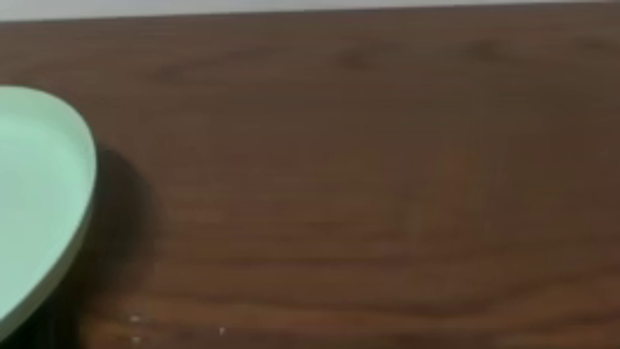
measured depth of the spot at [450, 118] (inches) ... 19
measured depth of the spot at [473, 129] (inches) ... 18
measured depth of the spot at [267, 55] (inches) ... 22
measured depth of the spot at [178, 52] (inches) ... 22
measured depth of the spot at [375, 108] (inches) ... 19
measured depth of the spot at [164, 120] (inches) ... 19
